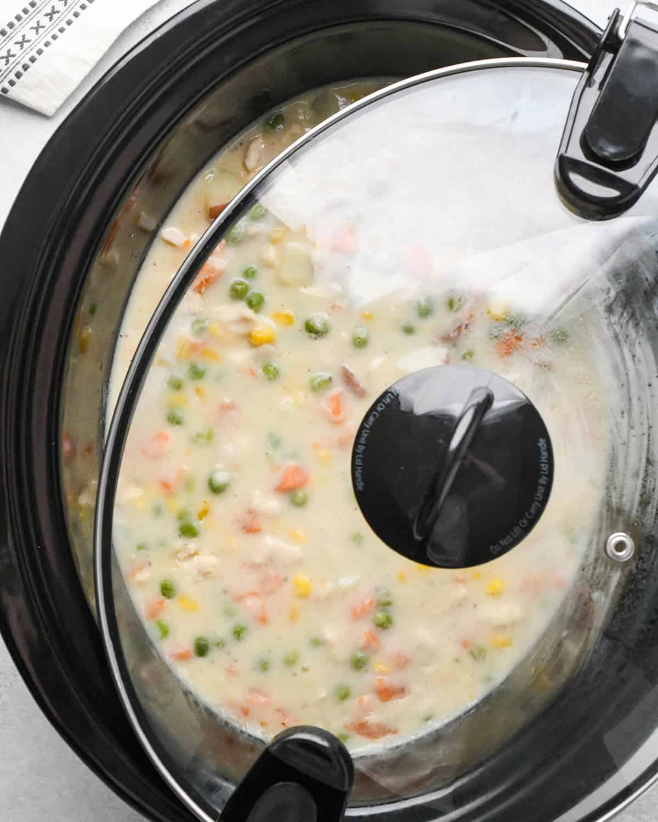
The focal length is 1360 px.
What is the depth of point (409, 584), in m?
0.526
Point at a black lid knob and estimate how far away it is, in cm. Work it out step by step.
Location: (452, 466)
Opposite edges: (403, 555), (501, 379)
Size in the image = √((501 − 403)² + (555 − 379)²) = 201 px
True size ≈ 7.4 cm
Distance from the camera = focal length × true size ÷ size in the image = 1360 × 7.4 ÷ 201 = 50.1 cm
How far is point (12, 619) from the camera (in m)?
0.631
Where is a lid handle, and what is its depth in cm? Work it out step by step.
Location: (452, 461)
Opposite edges: (417, 540), (485, 386)
Size in the image = √((485 − 417)² + (540 − 386)²) = 168 px
True size ≈ 6.0 cm
Distance from the camera = focal length × true size ÷ size in the image = 1360 × 6.0 ÷ 168 = 48.6 cm
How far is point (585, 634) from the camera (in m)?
0.545
